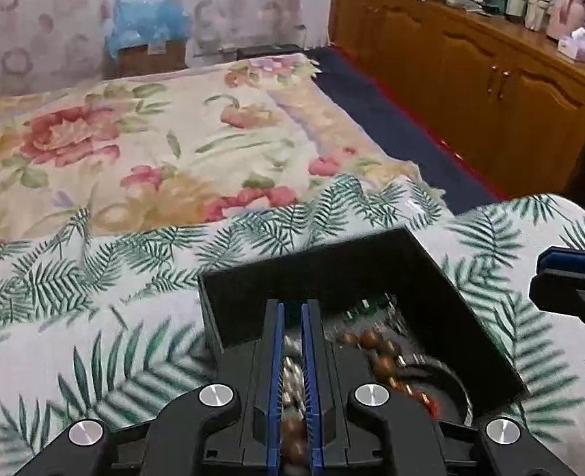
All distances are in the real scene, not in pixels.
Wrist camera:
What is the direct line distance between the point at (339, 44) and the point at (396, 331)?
The distance separating the point at (339, 44) and the point at (396, 331) is roughly 82.9 inches.
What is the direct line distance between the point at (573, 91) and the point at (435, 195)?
The distance separating the point at (573, 91) and the point at (435, 195) is roughly 27.3 inches.
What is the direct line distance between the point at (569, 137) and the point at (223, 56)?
The distance separating the point at (569, 137) and the point at (223, 56) is roughly 62.4 inches.
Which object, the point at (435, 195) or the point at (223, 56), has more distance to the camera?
Comparing the point at (223, 56) and the point at (435, 195), the more distant object is the point at (223, 56).
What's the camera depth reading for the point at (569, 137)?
The z-distance from the camera to the point at (569, 137) is 42.7 inches.
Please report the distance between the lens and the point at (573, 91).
The point at (573, 91) has a depth from the camera of 40.4 inches.
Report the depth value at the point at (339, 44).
The point at (339, 44) has a depth from the camera of 80.9 inches.
